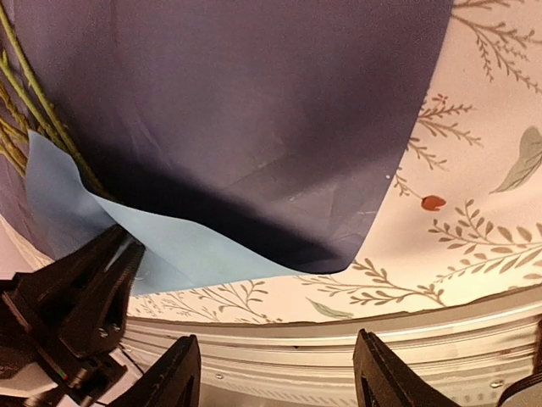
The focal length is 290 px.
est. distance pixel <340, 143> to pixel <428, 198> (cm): 4
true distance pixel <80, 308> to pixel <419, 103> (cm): 19
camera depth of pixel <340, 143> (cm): 10
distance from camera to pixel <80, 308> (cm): 13
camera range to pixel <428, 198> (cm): 9
